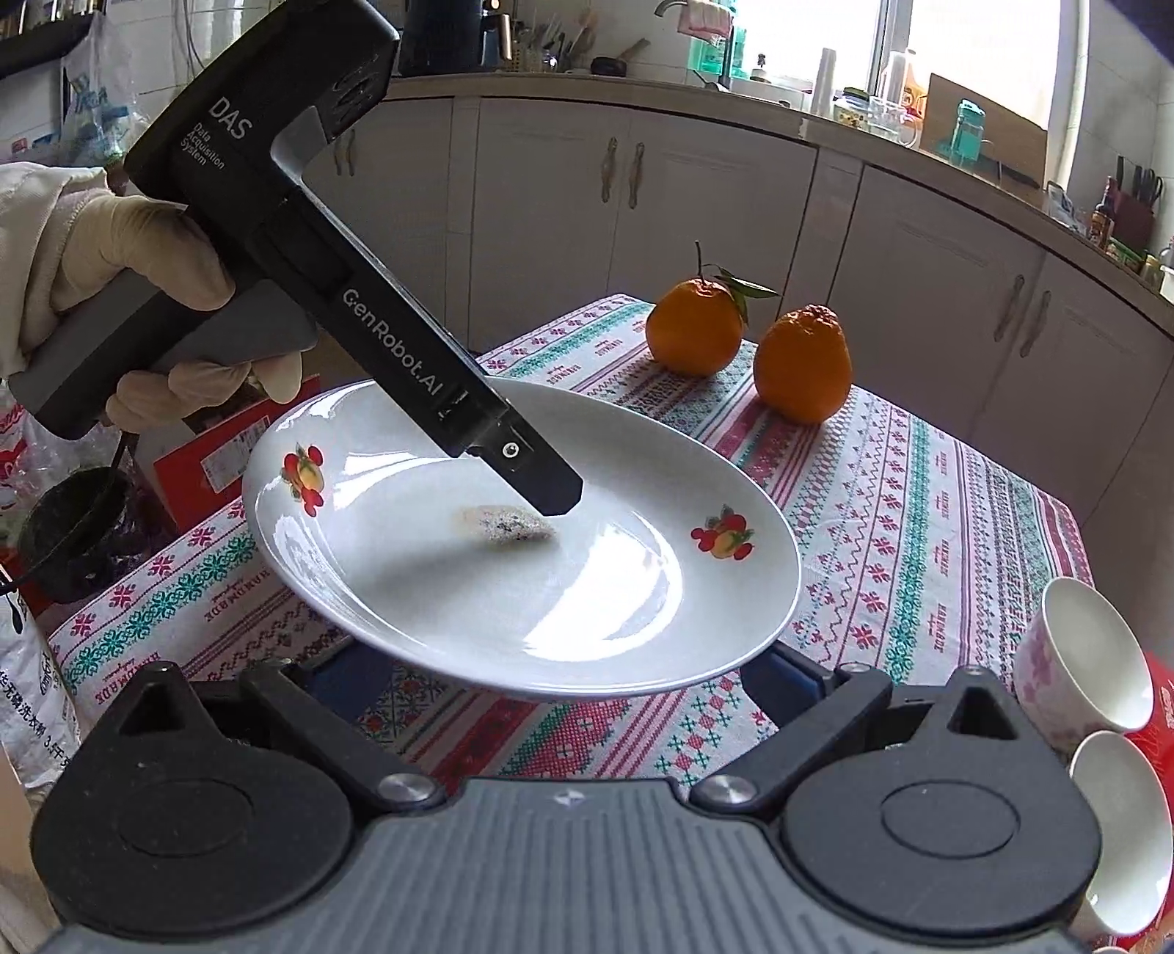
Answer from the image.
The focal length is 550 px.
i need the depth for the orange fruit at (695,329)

40.7 cm from the camera.

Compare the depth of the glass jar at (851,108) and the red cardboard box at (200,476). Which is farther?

the glass jar

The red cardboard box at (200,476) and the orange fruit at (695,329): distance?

My estimate is 69.7 cm.

